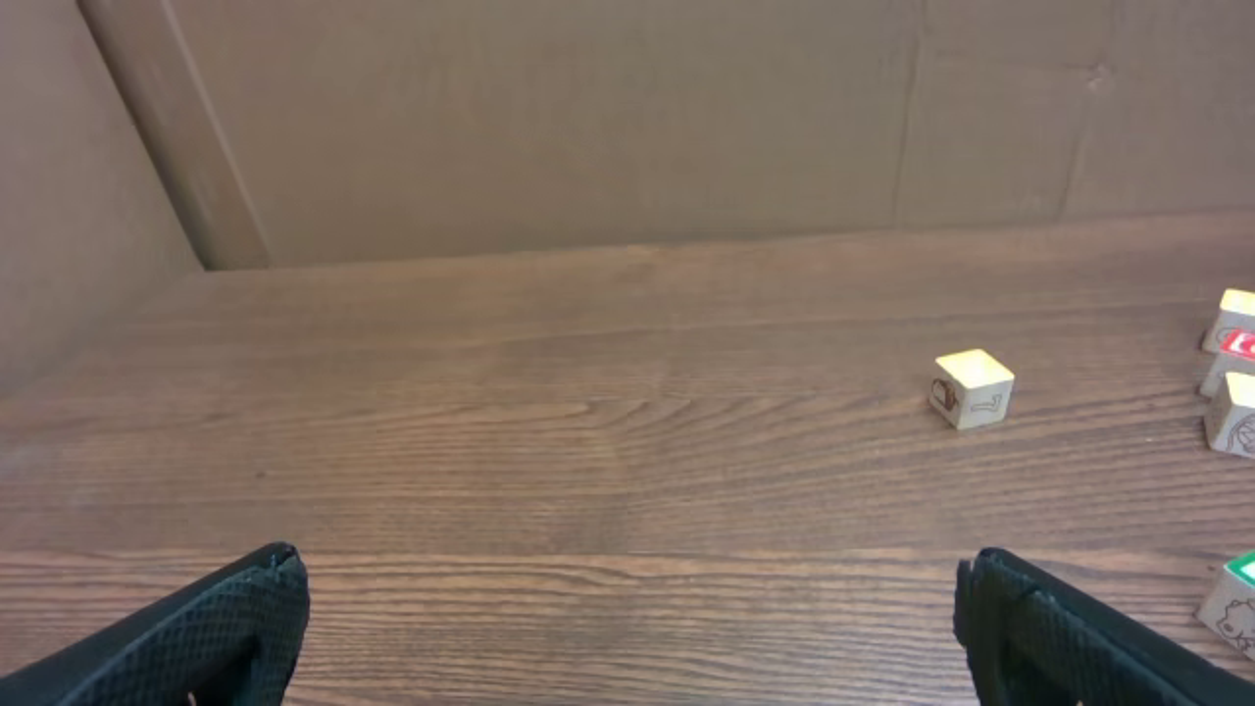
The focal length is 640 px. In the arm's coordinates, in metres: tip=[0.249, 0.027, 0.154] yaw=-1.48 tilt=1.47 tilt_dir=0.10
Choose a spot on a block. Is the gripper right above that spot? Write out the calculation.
Block: at (969, 395)
Where the gripper would land: below the picture
Offset right in the picture ~ 0.172 m
Offset up in the picture ~ 0.214 m
Picture right, in the arm's axes = (cos(yaw), sin(yaw)) = (cos(-1.48), sin(-1.48)) = (0.091, -0.996)
Picture up, in the arm's axes = (-sin(yaw), cos(yaw)) = (0.996, 0.091)
Move = offset right * picture right + offset up * picture up = 0.172 * (0.091, -0.996) + 0.214 * (0.996, 0.091) = (0.229, -0.152) m
Goal = tip + move = (0.249, 0.027) + (0.229, -0.152) = (0.478, -0.125) m
Length of the move = sqrt(0.229**2 + (-0.152)**2) = 0.275 m
Lined up (within 0.02 m)? 0.275 >= 0.02, so no
